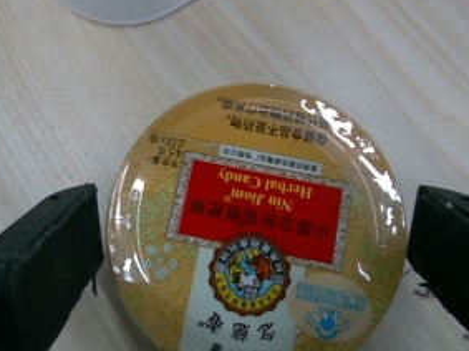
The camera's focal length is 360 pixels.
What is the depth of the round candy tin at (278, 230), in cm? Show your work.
True span ≈ 6.7 cm
Edges: (108, 230), (405, 230)
Apparent span = 405 - 108 = 297 px
Depth = focal length · true span / apparent span = 360 · 6.7 / 297 = 8.1 cm
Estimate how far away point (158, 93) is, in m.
0.109
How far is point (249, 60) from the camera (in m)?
0.112
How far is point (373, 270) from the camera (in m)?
0.085
